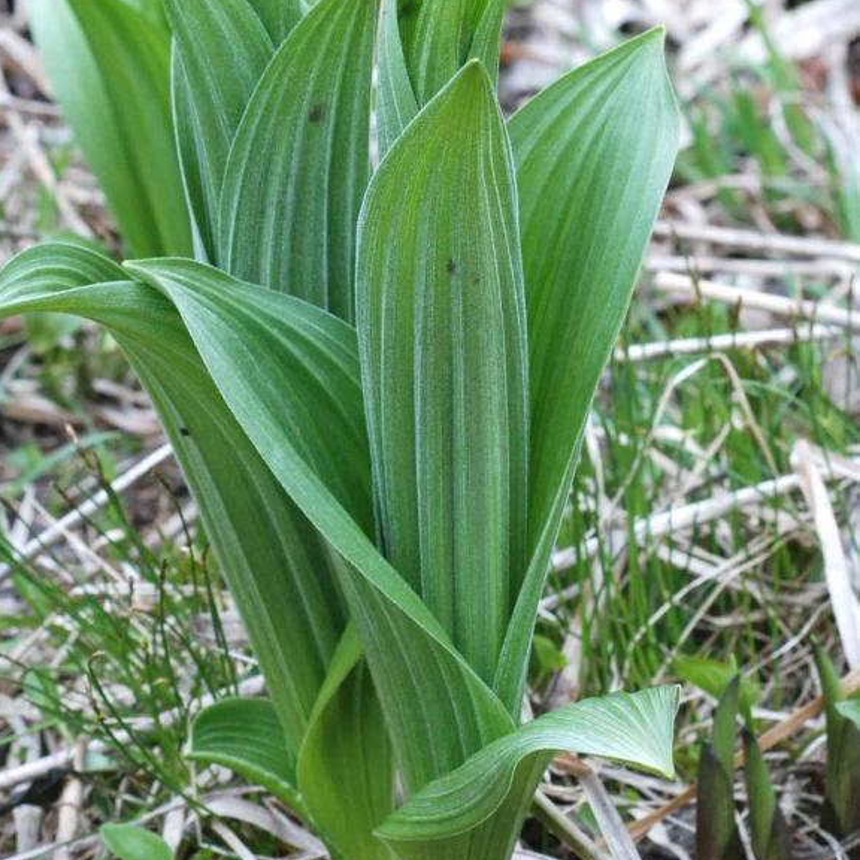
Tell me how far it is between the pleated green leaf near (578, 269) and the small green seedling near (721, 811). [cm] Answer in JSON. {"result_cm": 17.4}
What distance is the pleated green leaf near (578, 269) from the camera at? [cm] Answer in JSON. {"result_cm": 57.4}
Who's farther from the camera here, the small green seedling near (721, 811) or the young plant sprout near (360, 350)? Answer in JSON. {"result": "small green seedling"}
